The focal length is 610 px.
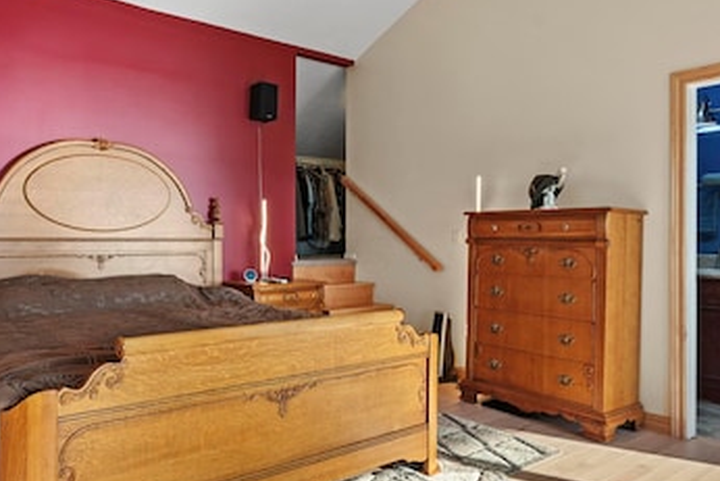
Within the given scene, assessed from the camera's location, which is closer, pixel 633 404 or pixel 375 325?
pixel 375 325

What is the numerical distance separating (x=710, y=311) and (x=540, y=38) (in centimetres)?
212

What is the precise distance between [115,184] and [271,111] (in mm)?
1422

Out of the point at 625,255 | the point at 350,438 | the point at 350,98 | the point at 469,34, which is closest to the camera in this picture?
the point at 350,438

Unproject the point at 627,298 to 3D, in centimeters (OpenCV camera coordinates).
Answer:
(145, 33, 370)

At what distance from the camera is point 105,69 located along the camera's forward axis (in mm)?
3974

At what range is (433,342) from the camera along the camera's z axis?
2.79 meters

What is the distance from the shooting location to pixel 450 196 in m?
4.75

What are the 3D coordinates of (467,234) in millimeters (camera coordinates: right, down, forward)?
(682, -38, 4256)

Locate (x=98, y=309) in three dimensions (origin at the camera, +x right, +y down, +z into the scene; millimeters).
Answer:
(-1462, 384, 3196)

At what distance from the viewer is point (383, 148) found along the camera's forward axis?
17.1 feet

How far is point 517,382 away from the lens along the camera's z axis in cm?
384

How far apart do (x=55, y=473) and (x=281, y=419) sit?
0.84 metres

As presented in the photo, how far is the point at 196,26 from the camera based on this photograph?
4.47 m

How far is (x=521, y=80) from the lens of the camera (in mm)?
4344

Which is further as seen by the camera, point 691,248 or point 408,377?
point 691,248

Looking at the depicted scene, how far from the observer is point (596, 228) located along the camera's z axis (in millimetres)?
3531

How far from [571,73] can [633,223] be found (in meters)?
1.05

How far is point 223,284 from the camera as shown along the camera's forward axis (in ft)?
14.9

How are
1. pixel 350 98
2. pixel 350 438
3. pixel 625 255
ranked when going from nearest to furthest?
pixel 350 438 < pixel 625 255 < pixel 350 98

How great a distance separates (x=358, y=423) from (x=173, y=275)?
2.06 m

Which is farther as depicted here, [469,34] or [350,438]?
[469,34]

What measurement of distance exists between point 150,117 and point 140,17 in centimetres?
70
